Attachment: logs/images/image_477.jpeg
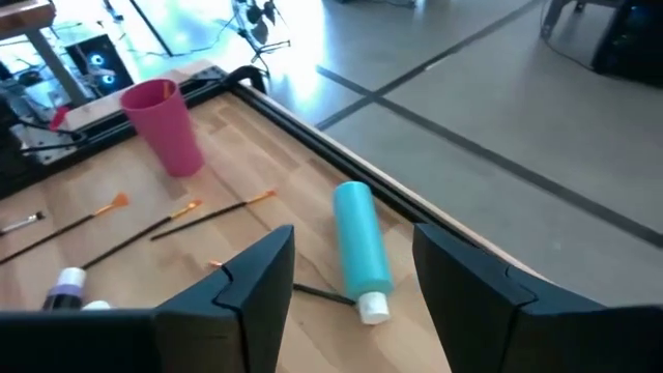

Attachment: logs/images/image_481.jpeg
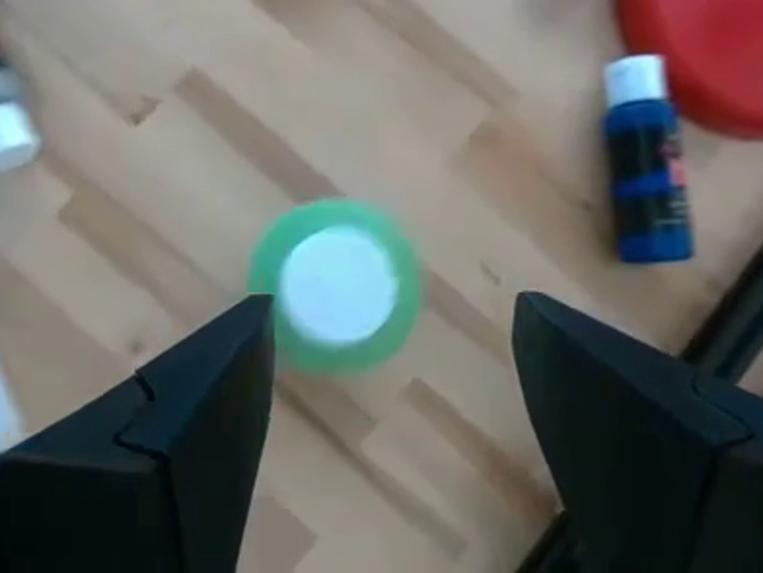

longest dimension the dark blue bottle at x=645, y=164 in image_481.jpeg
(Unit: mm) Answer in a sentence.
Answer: The estimate for the length of the dark blue bottle at x=645, y=164 in image_481.jpeg is 100 mm.
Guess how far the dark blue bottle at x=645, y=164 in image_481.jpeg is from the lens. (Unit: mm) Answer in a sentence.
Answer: The dark blue bottle at x=645, y=164 in image_481.jpeg lies at roughly 295 mm from the camera.
